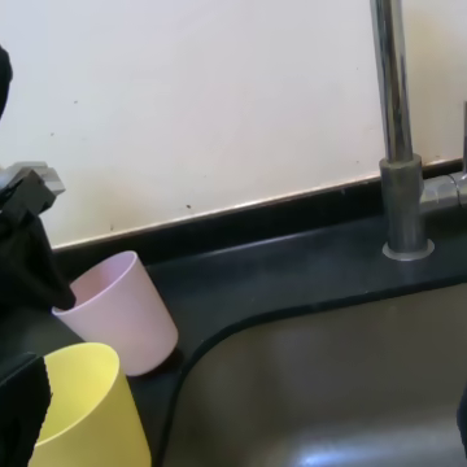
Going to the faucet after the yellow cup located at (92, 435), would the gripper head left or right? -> Right.
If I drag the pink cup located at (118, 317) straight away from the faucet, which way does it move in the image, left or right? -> Left.
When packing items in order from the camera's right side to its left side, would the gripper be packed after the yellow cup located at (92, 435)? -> No.
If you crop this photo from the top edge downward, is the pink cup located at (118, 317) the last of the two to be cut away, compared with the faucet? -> Yes.
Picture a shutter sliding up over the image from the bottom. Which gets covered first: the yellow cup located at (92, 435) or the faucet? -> The yellow cup.
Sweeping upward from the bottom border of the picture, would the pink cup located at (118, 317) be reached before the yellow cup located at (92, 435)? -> No.
